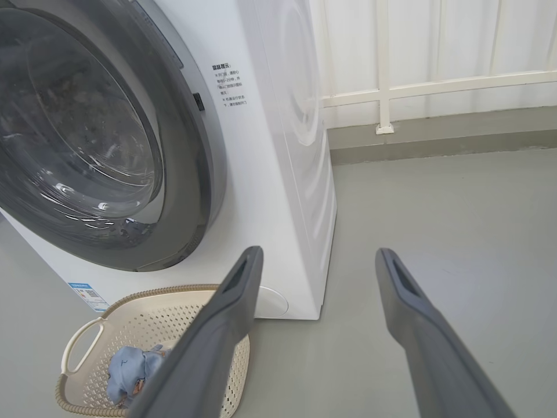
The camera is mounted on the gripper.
<question>Need depth of the surface at [294, 211] from the camera. Use a full sentence.</question>
<answer>The distance from the camera to the surface at [294, 211] is 42.2 centimetres.</answer>
<question>How far is the surface at [47, 124] beyond the surface at [272, 43] as seen from the camera? Use a full sentence.</question>
<answer>Behind the surface at [272, 43], at a greater camera distance, sits the surface at [47, 124], by 12.2 centimetres.</answer>
<question>Need depth of the surface at [375, 398] from the camera. Use a full sentence.</question>
<answer>The range from the camera to the surface at [375, 398] is 43.0 centimetres.</answer>
<question>closer to camera: the surface at [461, 130] or the surface at [119, 158]? Use a full sentence.</question>
<answer>Between the surface at [119, 158] and the surface at [461, 130], the nearer to the camera turns out to be the surface at [119, 158].</answer>
<question>What depth would a depth sensor at the camera report for the surface at [10, 285]? Use a full sentence.</question>
<answer>Seen from the camera, the surface at [10, 285] lies at a depth of 97.5 centimetres.</answer>
<question>Roughly how far is the surface at [47, 124] from the surface at [10, 285] in the actual scene? Use a full sentence.</question>
<answer>The distance separating the surface at [47, 124] and the surface at [10, 285] is roughly 79.9 centimetres.</answer>
<question>Between the surface at [119, 158] and the surface at [294, 211], what's the distance? Use a full sentence.</question>
<answer>Between the surface at [119, 158] and the surface at [294, 211], the distance is 28.7 centimetres.</answer>
<question>how far between the surface at [375, 398] and the surface at [461, 130]
Use a full sentence.</question>
<answer>The Euclidean distance from the surface at [375, 398] to the surface at [461, 130] measures 95.5 centimetres.</answer>
